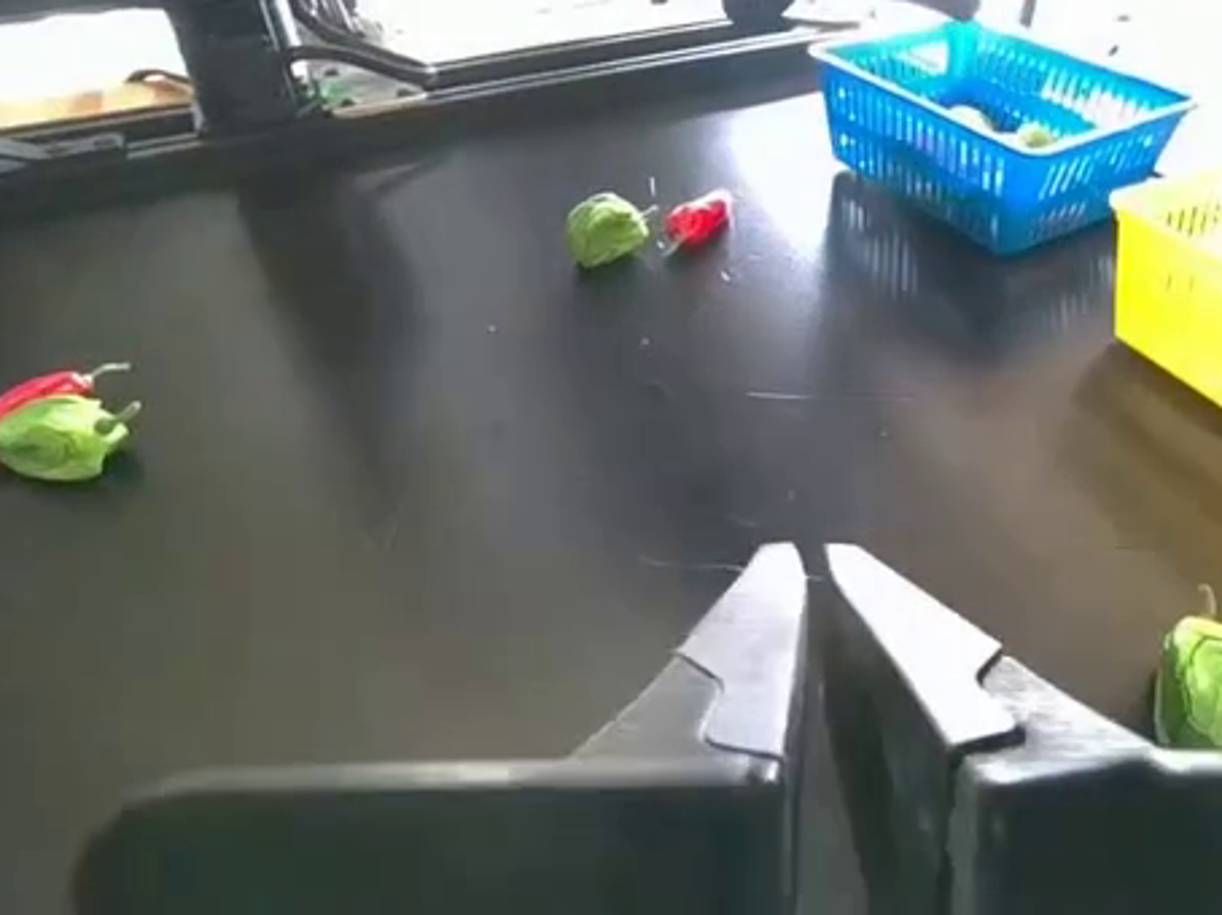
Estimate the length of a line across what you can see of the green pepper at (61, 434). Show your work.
Real size ≈ 2.7 cm
Opposite edges: (61, 396), (61, 480)
Apparent size = 480 − 396 = 84 px
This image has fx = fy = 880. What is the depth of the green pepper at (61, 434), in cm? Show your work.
Depth = focal length × real size / apparent size = 880 × 2.7 / 84 = 28.3 cm
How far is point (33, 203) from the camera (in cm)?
43.7
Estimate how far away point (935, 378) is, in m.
0.333
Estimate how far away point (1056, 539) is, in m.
0.272
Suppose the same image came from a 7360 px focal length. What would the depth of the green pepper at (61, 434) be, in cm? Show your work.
Depth = focal length × real size / apparent size = 7360 × 2.7 / 84 = 236.6 cm
